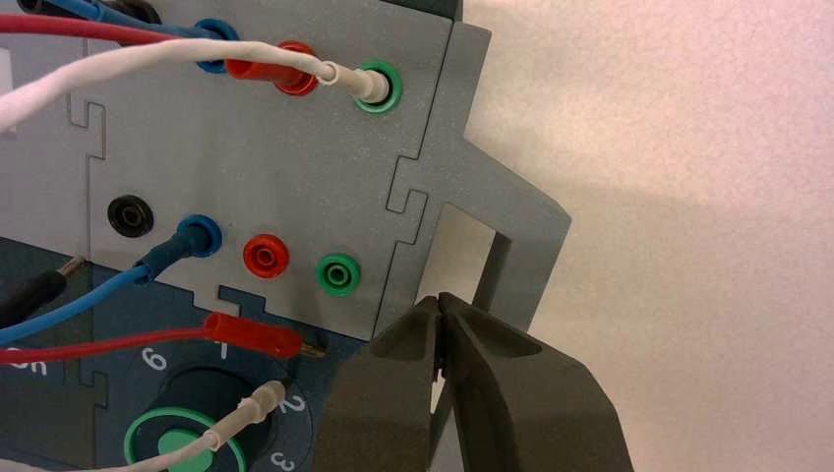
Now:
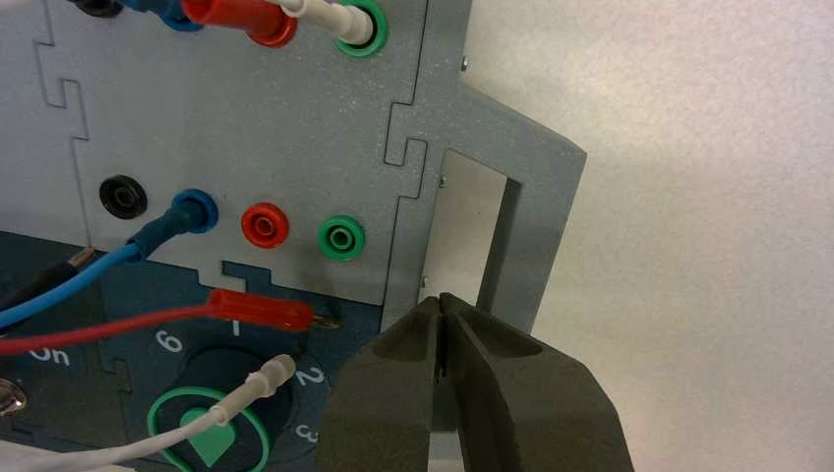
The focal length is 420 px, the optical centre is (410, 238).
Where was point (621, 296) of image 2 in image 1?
[625, 332]
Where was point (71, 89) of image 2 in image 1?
[96, 112]
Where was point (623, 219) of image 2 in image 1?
[627, 256]
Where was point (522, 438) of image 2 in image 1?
on the gripper
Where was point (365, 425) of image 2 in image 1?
on the gripper
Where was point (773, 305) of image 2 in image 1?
[772, 344]
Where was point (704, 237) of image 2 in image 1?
[706, 276]
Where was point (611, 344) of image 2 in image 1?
[614, 380]
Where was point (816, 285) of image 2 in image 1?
[813, 326]
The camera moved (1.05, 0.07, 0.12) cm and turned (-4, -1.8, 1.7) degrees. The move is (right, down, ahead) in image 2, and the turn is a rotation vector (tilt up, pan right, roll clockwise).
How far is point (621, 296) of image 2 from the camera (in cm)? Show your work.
In image 1: (625, 332)
Lens distortion: small
Corrected for the turn = (625, 332) rotated by (4, 1.8, -1.7) degrees = (641, 296)
Parallax in x = 641 - 621 = 20 px
Pixels from centre = 641 - 410 = 231 px
Depth = (focal length * move right - pixels from centre * move ahead) / parallax = (420 * 1.05 - 231 * 0.12) / 20 = (441 - 27.72) / 20 = 413.28 / 20 = 20.7 cm
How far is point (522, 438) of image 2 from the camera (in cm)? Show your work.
In image 1: it moves with the camera, so can't triangulate
Depth by eye ≈ 6.9 cm
